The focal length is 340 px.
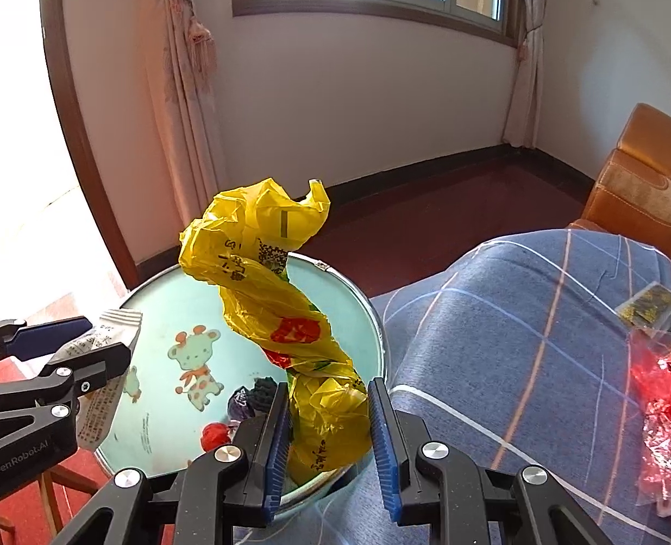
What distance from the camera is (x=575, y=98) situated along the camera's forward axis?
1.654m

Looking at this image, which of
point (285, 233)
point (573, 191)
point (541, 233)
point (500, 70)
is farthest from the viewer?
point (573, 191)

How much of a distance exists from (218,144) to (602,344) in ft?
3.234

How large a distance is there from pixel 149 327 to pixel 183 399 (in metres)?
0.103

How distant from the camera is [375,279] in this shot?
1.162 metres

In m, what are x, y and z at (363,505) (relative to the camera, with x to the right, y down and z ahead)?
(0.014, 0.112, 0.135)

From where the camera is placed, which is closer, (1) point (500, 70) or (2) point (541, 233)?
(2) point (541, 233)

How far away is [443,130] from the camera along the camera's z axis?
165.9 centimetres

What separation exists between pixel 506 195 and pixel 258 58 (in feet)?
4.918

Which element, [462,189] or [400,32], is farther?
[462,189]

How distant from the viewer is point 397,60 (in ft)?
4.034

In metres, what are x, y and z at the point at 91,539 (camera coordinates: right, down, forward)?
(-0.050, 0.053, 0.038)

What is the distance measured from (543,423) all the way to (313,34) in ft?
4.082

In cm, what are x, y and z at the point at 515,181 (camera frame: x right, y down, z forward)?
(116.4, -61.6, 190.0)

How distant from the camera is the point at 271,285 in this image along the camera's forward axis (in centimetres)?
10.2

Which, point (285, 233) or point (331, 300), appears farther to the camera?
point (331, 300)

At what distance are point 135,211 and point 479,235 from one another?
4.493 ft

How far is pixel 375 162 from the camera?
59.36 inches

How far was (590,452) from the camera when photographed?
14.1 centimetres

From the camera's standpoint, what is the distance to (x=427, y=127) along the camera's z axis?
1.574 meters

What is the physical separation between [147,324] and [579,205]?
239.5 centimetres

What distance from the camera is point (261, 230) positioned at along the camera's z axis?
0.340ft

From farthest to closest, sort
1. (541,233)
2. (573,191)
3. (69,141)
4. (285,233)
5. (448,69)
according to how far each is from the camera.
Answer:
(573,191), (448,69), (69,141), (541,233), (285,233)
